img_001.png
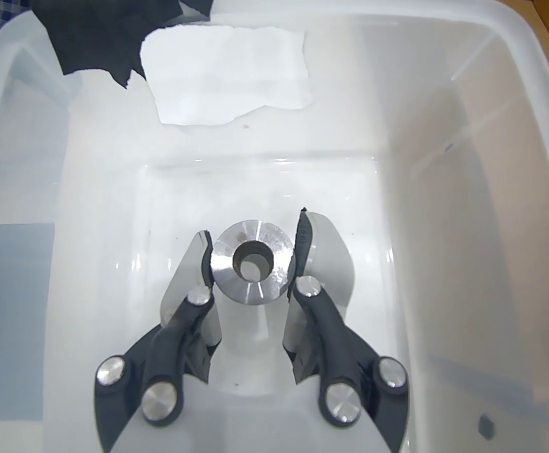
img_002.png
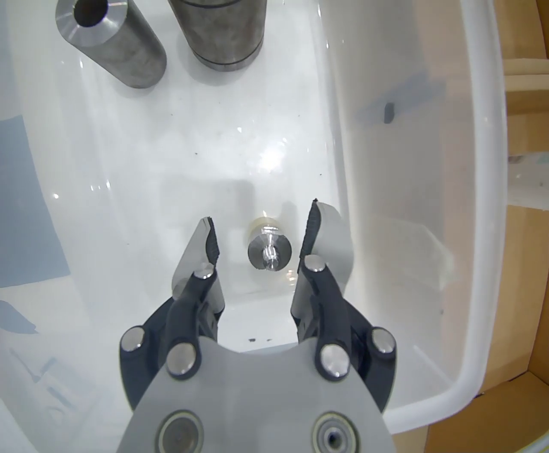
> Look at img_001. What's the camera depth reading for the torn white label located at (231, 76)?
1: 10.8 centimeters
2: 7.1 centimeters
1
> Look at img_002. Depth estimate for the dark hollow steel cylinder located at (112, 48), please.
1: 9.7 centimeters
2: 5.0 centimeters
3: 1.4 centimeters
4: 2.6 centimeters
1
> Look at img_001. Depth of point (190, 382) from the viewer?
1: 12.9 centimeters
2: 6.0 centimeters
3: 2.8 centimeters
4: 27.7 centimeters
2
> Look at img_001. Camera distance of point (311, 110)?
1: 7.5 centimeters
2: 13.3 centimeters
2
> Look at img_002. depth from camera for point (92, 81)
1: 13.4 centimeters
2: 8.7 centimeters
1
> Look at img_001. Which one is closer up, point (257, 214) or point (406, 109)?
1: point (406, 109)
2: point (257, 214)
1
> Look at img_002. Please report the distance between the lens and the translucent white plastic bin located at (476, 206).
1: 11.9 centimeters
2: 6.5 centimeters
2
